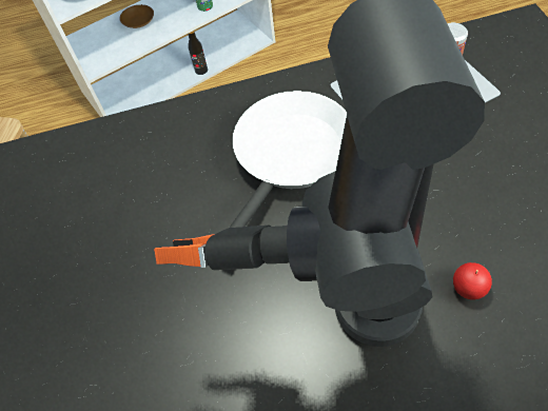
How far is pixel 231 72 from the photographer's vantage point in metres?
2.45

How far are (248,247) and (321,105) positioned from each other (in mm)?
608

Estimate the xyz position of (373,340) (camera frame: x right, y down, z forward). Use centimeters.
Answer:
(15.6, 21.1, 83.9)

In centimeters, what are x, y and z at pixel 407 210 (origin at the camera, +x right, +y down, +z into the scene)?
(12.9, 0.5, 52.1)

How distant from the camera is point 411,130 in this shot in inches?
17.33

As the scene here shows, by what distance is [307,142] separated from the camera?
1.10 m

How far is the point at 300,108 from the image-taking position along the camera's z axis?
1.14m

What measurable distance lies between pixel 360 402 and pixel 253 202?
14.96 inches

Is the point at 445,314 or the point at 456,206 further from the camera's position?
the point at 456,206

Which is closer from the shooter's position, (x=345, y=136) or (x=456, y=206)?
(x=345, y=136)

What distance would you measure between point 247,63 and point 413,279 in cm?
207.4

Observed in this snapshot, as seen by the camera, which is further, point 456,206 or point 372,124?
point 456,206

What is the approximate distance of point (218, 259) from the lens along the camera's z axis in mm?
593

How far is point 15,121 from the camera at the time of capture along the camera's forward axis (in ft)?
5.73

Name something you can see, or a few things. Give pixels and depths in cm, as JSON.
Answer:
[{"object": "pan", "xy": [288, 143], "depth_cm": 110.4}]

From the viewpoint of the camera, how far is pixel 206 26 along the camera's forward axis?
261.6cm

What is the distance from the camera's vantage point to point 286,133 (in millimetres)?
1120

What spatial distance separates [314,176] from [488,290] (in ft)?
1.25
